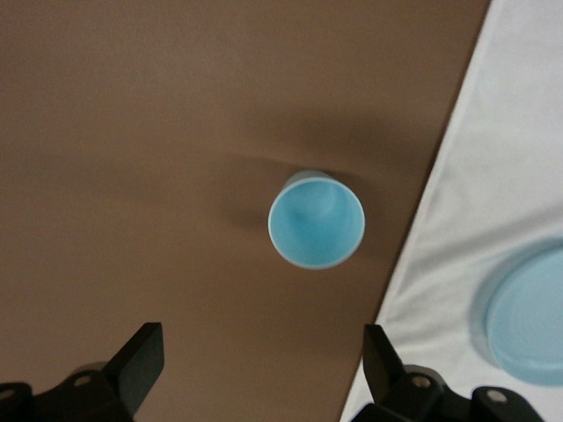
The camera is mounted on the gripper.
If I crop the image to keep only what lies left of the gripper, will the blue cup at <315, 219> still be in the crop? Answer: no
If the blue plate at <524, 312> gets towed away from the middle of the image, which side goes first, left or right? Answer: right
